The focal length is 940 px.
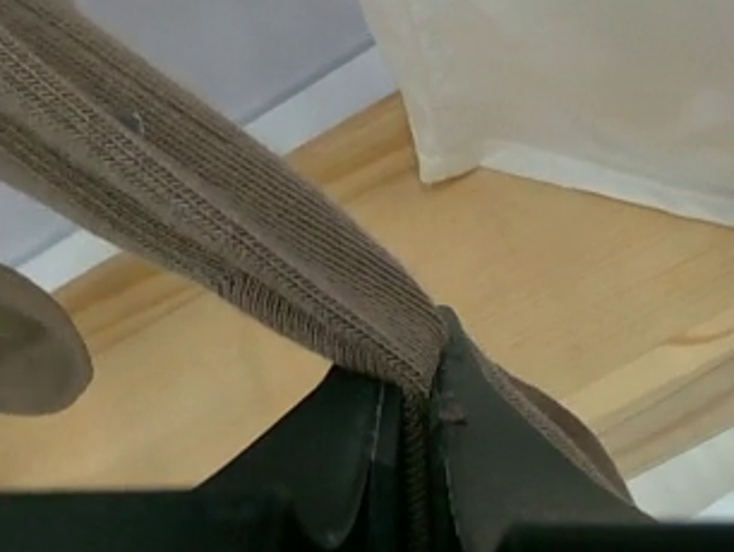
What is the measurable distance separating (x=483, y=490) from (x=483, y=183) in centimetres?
43.3

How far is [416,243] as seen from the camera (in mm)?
504

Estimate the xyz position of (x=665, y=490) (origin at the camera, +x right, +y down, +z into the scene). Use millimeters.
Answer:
(118, 84, 371)

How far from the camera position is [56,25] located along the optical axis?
9.8cm

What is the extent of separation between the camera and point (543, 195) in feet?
1.57

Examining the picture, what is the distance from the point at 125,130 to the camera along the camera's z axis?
10.0cm

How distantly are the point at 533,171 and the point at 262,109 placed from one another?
0.26 m

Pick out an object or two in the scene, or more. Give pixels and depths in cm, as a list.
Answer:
- brown sock (109, 174): 10.1 cm

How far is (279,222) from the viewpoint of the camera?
0.11 metres

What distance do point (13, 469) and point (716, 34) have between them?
1.457ft

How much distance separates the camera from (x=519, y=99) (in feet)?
1.47

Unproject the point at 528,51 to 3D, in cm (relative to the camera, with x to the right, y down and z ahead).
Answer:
(7.2, -9.9, 40.6)

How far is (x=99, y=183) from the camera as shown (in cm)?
10.2

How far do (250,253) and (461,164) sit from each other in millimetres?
407

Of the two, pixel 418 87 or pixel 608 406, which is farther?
pixel 418 87

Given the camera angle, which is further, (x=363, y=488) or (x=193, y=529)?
(x=363, y=488)

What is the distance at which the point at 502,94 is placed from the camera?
1.489ft

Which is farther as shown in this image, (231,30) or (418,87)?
(231,30)
